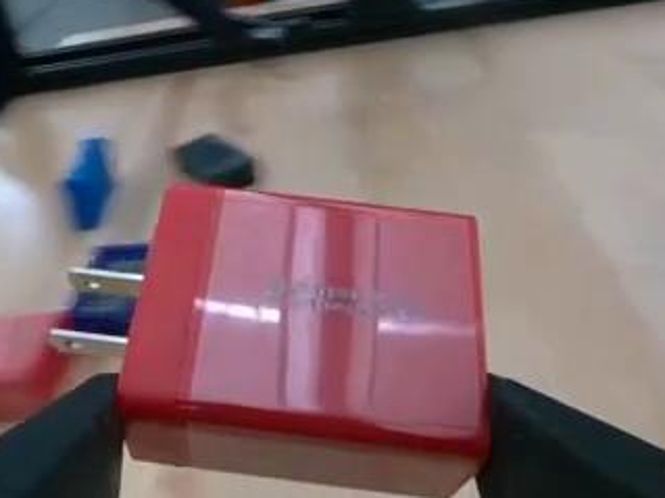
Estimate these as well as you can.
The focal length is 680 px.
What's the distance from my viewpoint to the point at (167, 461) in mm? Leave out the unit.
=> 104
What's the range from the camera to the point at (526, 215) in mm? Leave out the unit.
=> 375
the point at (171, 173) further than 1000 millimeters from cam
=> No
